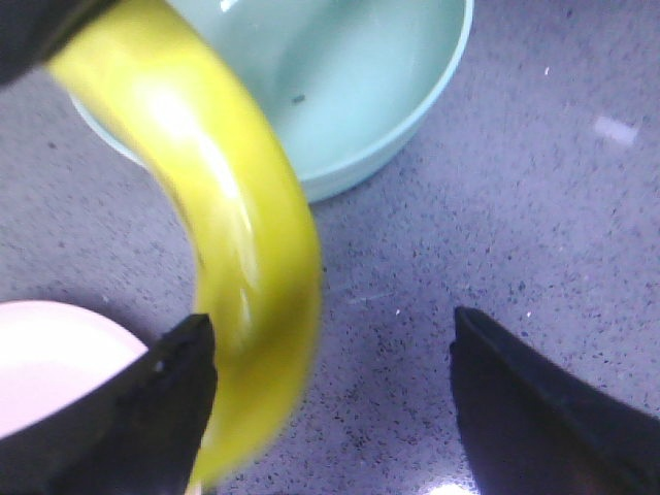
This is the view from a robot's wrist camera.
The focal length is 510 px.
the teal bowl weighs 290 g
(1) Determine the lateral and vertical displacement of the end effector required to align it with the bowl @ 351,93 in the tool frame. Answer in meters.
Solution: right by 0.016 metres, up by 0.038 metres
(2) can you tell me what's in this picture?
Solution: a blurry yellow banana is close to the camera, with a pale teal bowl, a pale pink rounded dish and dark gripper fingers over a speckled grey surface.
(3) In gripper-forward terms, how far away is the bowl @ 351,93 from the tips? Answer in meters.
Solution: approx. 0.232 metres
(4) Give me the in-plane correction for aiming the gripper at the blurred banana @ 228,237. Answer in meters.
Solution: left by 0.025 metres, up by 0.025 metres
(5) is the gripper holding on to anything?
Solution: it doesn't look like it's gripping anything, though something is very close to its left finger.
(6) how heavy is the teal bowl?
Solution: 290 g
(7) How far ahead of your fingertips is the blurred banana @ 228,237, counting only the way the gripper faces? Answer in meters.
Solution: approx. 0.020 metres
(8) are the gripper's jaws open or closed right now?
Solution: they're open
